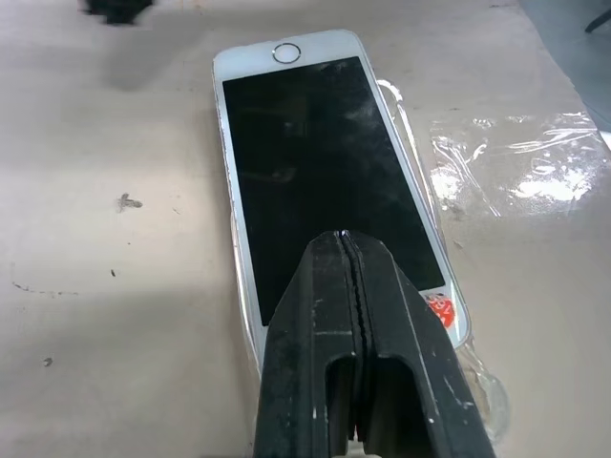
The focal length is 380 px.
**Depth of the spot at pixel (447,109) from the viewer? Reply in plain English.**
The distance from the camera to the spot at pixel (447,109) is 0.145 meters.

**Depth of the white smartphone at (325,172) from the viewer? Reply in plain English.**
The distance from the camera to the white smartphone at (325,172) is 0.119 meters.

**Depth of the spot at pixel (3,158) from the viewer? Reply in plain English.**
The distance from the camera to the spot at pixel (3,158) is 0.123 meters.

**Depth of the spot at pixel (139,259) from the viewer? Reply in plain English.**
The distance from the camera to the spot at pixel (139,259) is 0.108 meters.

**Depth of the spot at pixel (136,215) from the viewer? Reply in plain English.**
The distance from the camera to the spot at pixel (136,215) is 0.115 meters.

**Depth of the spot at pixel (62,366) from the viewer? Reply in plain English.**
The distance from the camera to the spot at pixel (62,366) is 0.092 meters.

